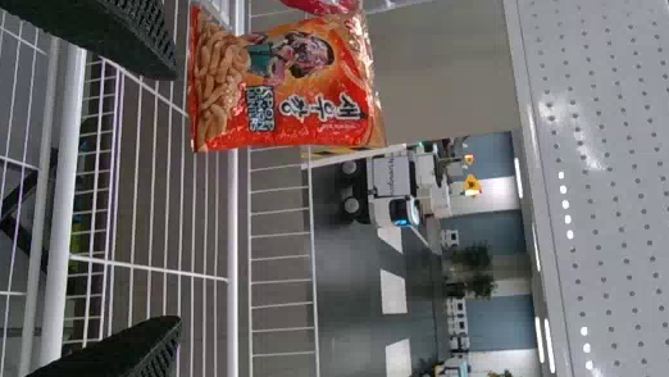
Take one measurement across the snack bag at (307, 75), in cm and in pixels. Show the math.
Actual span ≈ 20.5 cm
Endpoints: (188, 79), (372, 73)
Apparent span = √((372 - 188)² + (79 - 73)²) = 184 px
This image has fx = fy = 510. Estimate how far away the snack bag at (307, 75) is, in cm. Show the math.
Depth = focal length × actual span / apparent span = 510 × 20.5 / 184 = 56.8 cm
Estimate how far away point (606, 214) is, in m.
0.520
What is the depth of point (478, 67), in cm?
172.2
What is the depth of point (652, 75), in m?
0.544
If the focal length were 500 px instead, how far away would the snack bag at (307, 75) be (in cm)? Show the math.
Depth = focal length × actual span / apparent span = 500 × 20.5 / 184 = 55.7 cm
